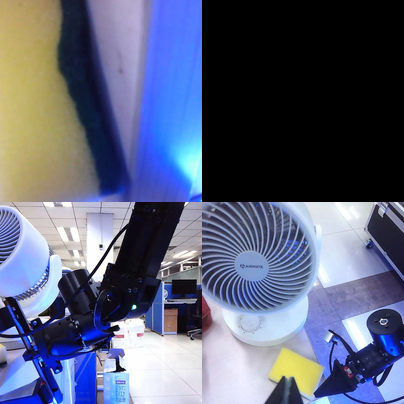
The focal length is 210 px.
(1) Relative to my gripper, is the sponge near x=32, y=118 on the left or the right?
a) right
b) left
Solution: b) left
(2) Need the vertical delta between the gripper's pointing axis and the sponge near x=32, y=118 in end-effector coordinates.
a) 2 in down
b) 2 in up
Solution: b) 2 in up
